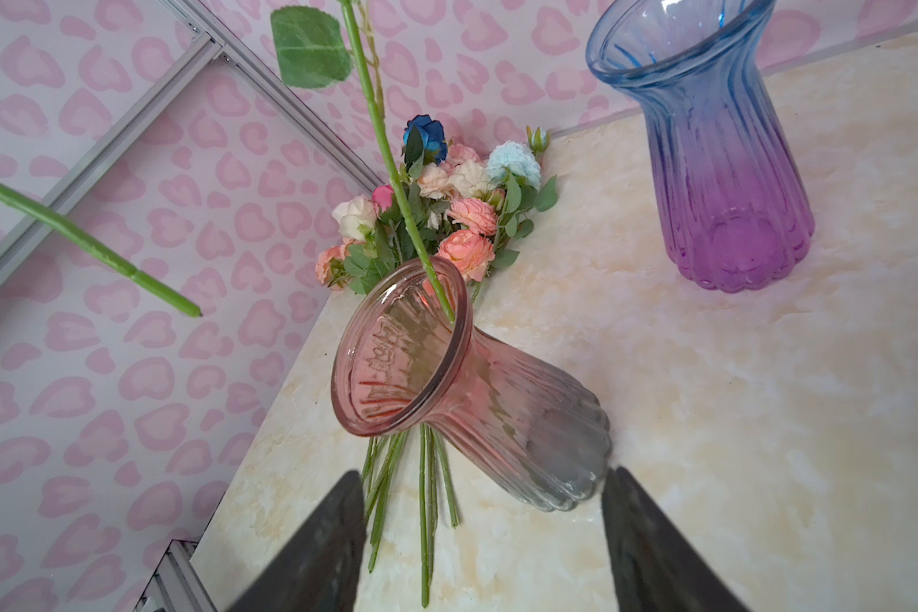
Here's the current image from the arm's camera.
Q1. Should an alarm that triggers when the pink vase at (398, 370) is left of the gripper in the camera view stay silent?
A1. No.

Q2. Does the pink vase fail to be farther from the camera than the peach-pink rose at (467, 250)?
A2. Yes.

